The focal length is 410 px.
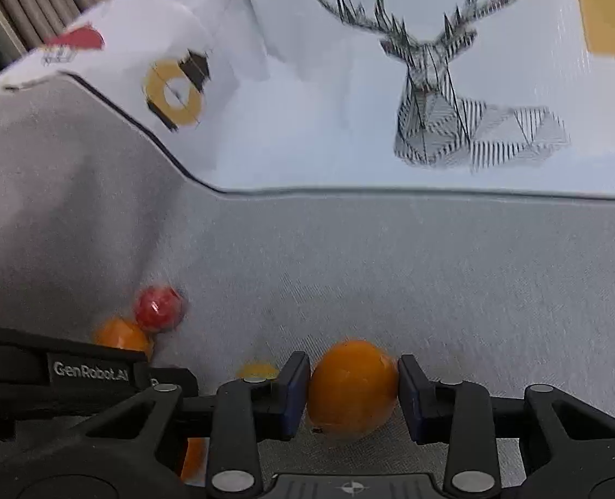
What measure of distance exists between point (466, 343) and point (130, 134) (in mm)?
257

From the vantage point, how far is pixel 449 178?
0.249 metres

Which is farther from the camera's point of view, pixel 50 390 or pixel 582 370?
pixel 582 370

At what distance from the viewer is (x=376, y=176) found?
10.85 inches

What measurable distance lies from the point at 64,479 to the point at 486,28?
13.51 inches

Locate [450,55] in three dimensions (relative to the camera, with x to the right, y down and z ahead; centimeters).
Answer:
(10.7, -15.3, 27.8)

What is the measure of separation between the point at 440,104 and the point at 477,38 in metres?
0.065

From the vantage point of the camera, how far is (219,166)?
1.090ft

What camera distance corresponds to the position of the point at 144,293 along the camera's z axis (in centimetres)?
25.0

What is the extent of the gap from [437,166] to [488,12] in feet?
0.457

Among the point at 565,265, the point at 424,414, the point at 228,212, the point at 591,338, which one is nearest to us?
the point at 424,414

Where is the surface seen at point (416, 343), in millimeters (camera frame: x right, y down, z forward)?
(52, 46, 189)

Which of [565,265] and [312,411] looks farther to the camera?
[565,265]

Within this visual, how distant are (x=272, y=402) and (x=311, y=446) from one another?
0.093 meters

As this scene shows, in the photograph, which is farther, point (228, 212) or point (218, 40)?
point (218, 40)

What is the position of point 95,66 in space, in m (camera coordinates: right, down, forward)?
(-0.162, -0.136, 0.253)

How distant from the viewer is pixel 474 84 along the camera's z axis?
10.66 inches

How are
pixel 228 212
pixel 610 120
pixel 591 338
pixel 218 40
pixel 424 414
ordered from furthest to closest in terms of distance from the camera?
pixel 218 40 > pixel 228 212 > pixel 610 120 > pixel 591 338 > pixel 424 414

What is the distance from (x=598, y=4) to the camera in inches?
8.11

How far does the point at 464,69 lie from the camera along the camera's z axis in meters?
0.273

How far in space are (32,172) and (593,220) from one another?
1.115 ft

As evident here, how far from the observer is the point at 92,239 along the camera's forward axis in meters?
0.253

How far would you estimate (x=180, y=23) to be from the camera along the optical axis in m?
0.306
